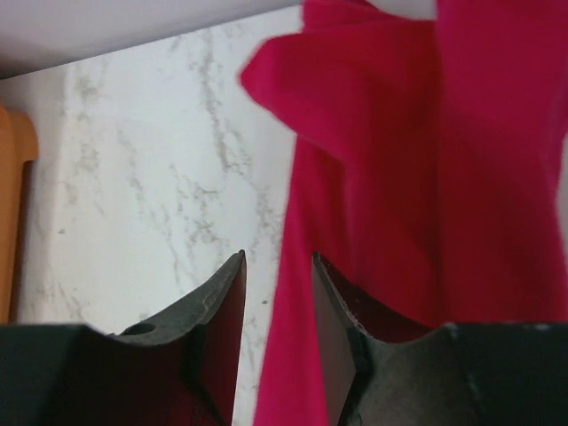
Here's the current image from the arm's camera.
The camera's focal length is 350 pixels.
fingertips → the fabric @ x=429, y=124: 3.4 in
